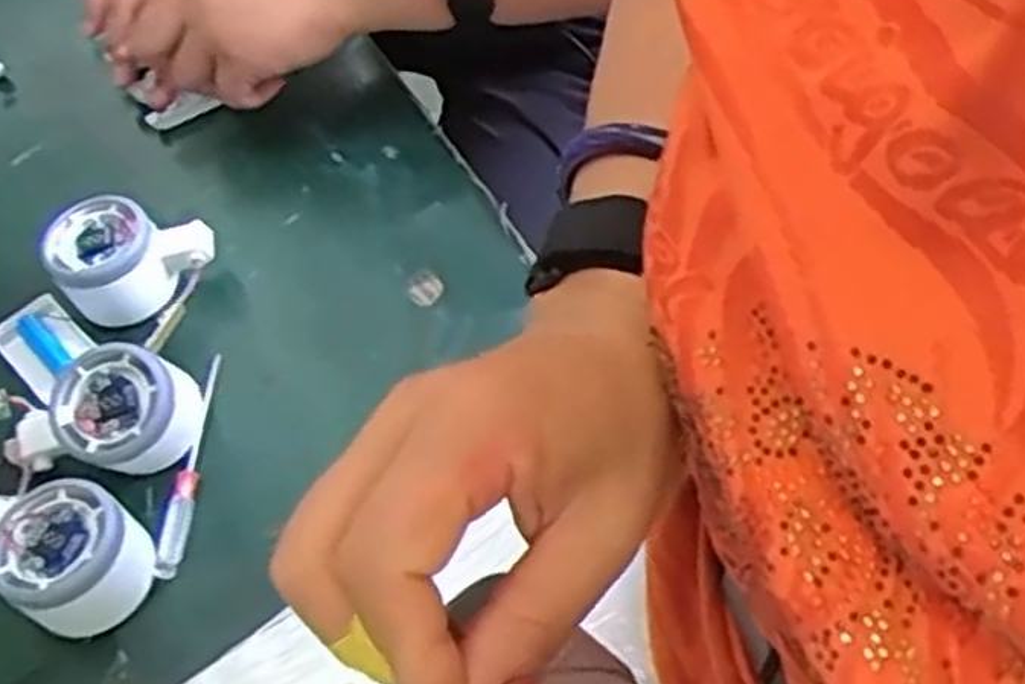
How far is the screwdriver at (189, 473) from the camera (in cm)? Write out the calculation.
Opposite edges: (214, 356), (165, 581)
Real span across the view ≈ 11.8 cm
Span in pixels = sqrt((214 - 165)^2 + (581 - 356)^2) = 230 px
Focal length ≈ 1070 px
Depth = focal length * real span / span in pixels = 1070 * 11.8 / 230 = 54.9 cm
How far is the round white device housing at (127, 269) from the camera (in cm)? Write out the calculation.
Opposite edges: (39, 252), (215, 252)
Real span across the view ≈ 10.0 cm
Span in pixels = 215 - 39 = 176 px
Depth = focal length * real span / span in pixels = 1070 * 10.0 / 176 = 60.8 cm
